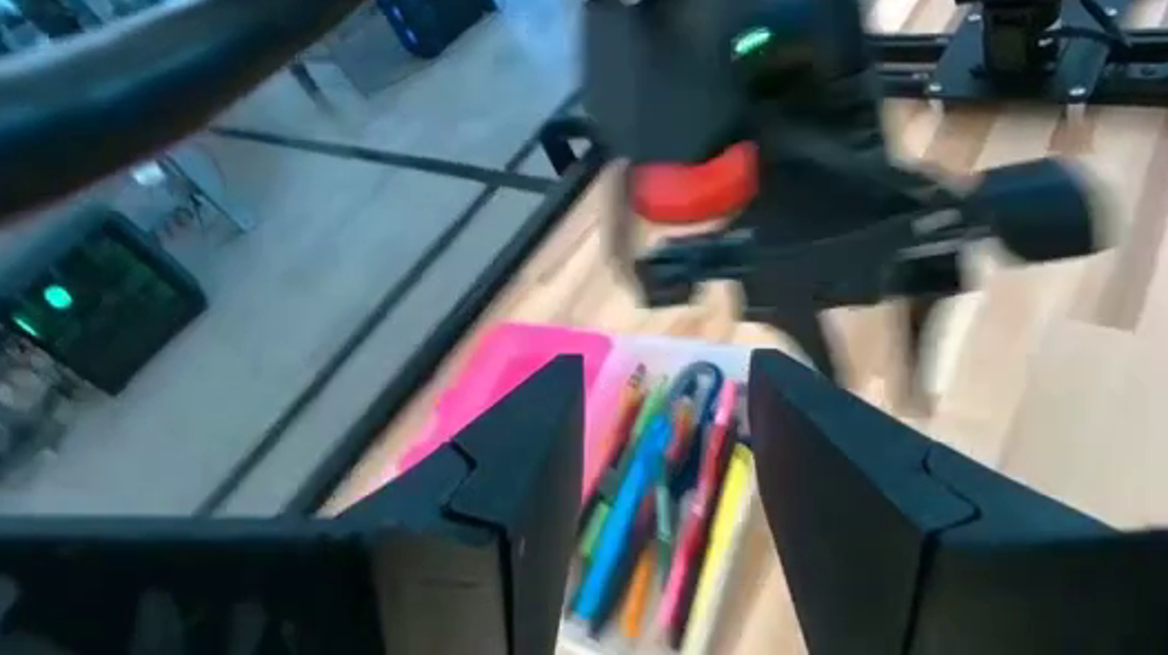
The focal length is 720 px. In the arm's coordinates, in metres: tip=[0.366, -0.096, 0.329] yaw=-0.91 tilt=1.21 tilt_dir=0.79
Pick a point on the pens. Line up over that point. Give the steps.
Pens: at (647, 476)
Where the gripper would land: below the picture
Offset right in the picture ≈ -0.094 m
Offset up in the picture ≈ 0.186 m
Picture right, in the arm's axes = (cos(yaw), sin(yaw)) = (cos(-0.91), sin(-0.91)) = (0.614, -0.790)
Picture up, in the arm's axes = (-sin(yaw), cos(yaw)) = (0.790, 0.614)
Move = offset right × picture right + offset up × picture up = -0.094 × (0.614, -0.790) + 0.186 × (0.790, 0.614) = (0.089, 0.188) m
Goal = tip + move = (0.366, -0.096) + (0.089, 0.188) = (0.455, 0.092) m
Distance to move = √(0.089² + 0.188²) = 0.208 m
Lined up before the move (within 0.02 m)? 0.208 ≥ 0.02, so no
